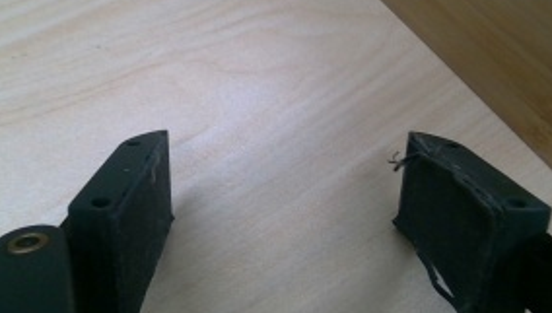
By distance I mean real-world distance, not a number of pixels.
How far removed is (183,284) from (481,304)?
0.206 ft

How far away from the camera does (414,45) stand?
0.443 ft

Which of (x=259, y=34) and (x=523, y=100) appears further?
(x=259, y=34)

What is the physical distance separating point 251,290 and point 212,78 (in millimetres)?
62

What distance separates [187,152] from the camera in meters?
0.115

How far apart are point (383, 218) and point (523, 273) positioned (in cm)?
4.2

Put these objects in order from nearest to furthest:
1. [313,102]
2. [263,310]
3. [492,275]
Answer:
[492,275]
[263,310]
[313,102]

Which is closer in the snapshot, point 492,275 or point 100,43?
point 492,275

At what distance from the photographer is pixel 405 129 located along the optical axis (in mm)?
122

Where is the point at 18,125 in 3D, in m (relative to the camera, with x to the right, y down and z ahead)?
(-0.074, -0.009, 0.116)

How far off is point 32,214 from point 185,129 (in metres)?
0.045

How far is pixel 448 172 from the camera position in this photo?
3.08 inches

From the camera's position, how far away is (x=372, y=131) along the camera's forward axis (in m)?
0.121

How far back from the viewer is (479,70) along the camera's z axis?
123 mm

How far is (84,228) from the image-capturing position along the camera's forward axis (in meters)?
0.063

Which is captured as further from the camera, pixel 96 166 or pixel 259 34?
pixel 259 34

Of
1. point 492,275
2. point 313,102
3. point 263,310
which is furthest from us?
point 313,102

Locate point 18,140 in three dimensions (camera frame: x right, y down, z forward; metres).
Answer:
(-0.072, -0.004, 0.114)

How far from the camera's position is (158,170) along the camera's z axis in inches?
3.29

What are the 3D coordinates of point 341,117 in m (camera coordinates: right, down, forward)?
(0.019, -0.011, 0.122)

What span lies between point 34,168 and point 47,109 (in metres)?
0.019

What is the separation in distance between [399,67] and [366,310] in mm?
72

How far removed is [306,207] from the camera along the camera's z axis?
4.34 inches
